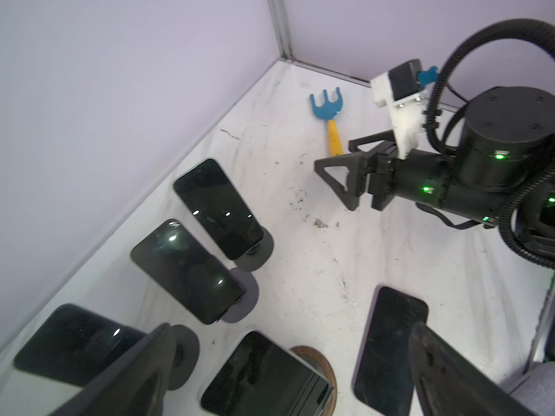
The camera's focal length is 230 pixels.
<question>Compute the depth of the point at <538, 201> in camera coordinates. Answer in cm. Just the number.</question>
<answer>17.6</answer>
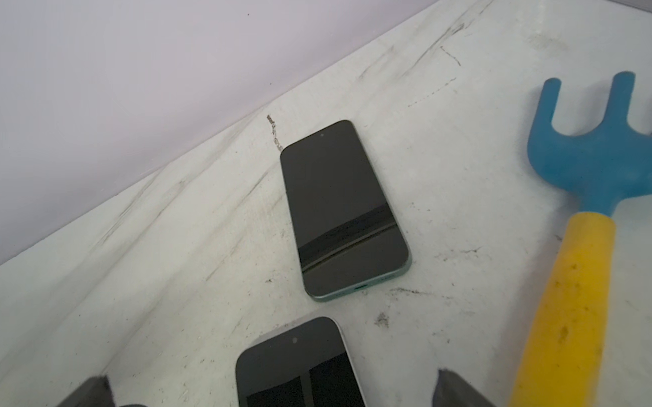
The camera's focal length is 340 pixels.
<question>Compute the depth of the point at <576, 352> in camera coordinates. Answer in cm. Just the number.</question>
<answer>15.3</answer>
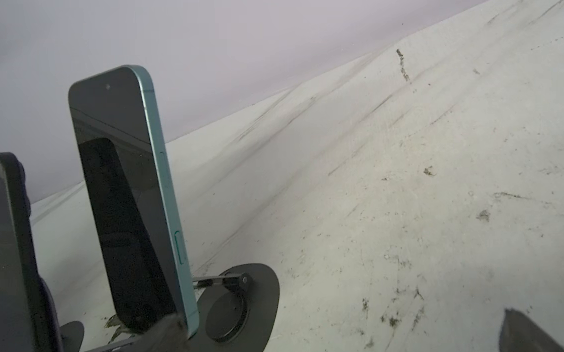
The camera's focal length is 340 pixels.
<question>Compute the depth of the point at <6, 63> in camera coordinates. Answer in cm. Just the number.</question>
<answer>55.1</answer>
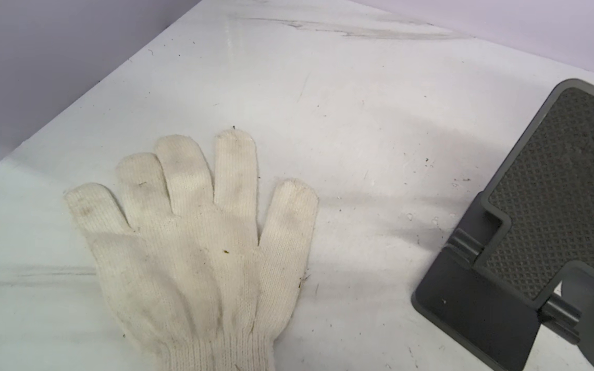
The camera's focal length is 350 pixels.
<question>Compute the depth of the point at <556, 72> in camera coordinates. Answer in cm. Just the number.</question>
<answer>38.7</answer>
